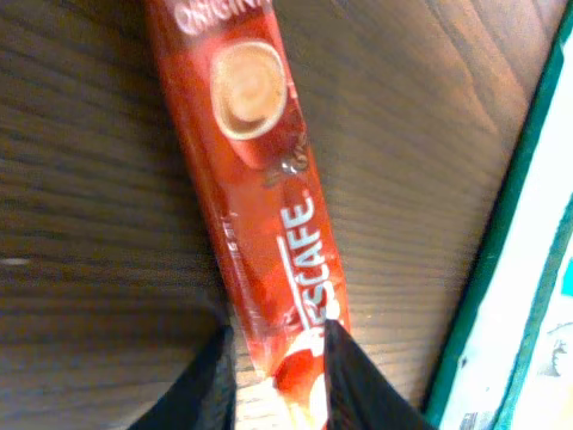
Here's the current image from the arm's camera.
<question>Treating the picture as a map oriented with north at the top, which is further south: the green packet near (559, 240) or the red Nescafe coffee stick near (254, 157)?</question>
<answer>The green packet</answer>
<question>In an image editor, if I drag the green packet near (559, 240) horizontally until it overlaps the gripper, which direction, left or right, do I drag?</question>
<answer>Left</answer>
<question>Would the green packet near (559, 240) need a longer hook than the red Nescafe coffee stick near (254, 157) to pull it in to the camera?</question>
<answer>Yes</answer>
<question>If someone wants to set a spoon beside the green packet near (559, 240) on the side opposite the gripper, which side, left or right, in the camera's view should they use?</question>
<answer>Right</answer>
